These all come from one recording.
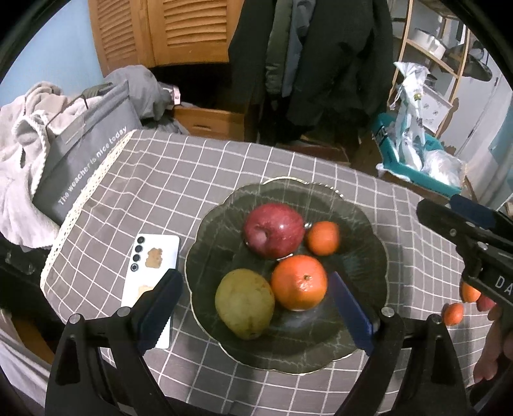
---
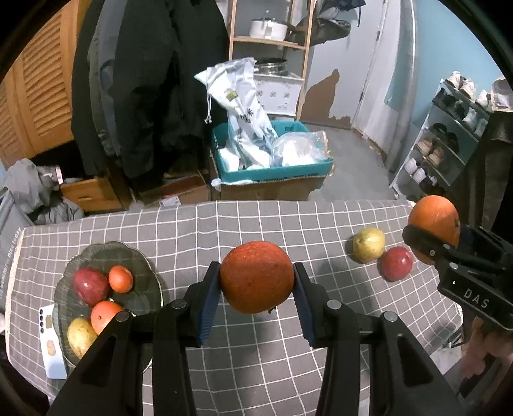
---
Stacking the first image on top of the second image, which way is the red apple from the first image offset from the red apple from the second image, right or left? left
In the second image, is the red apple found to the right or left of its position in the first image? right
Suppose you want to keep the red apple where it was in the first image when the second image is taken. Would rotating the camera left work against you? yes
